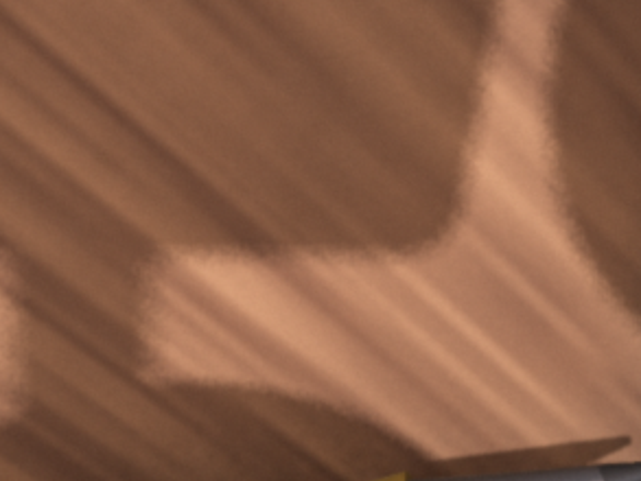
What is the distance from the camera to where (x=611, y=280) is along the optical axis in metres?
0.092

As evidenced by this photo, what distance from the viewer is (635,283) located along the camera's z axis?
0.302ft

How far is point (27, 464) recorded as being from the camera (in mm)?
102

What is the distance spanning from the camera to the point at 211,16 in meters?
0.079

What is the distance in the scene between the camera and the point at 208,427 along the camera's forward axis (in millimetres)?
100

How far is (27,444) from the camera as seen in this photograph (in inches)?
3.97
